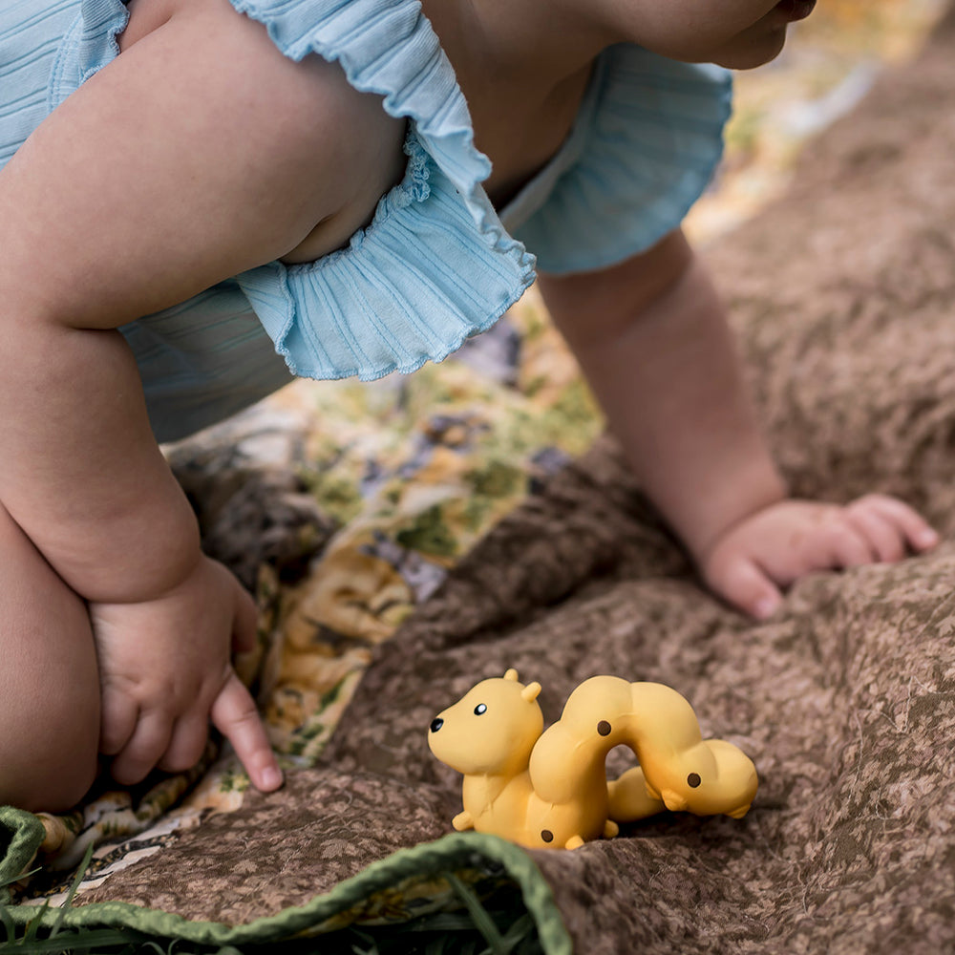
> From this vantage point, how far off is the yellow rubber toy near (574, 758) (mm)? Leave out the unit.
582
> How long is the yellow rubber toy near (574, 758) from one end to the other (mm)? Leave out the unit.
125
